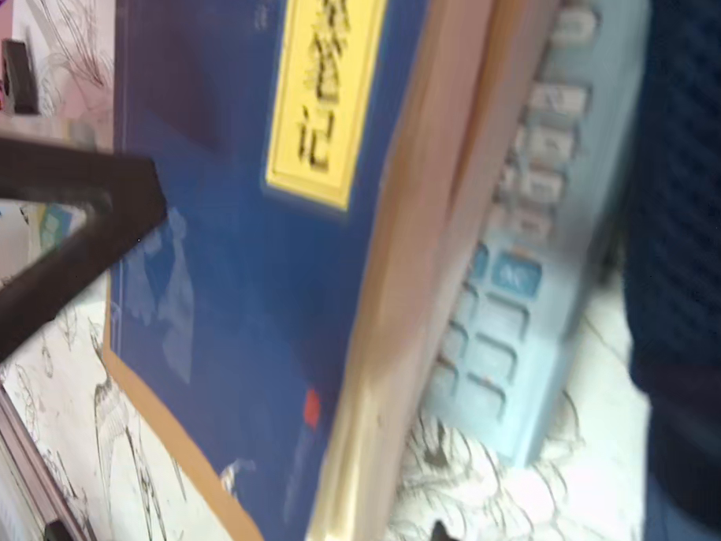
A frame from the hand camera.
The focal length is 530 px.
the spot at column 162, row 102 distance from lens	0.159 m
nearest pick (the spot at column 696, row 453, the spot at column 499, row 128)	The spot at column 696, row 453
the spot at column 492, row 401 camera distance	0.143 m
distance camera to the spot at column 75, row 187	0.110 m
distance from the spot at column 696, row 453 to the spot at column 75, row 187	0.129 m
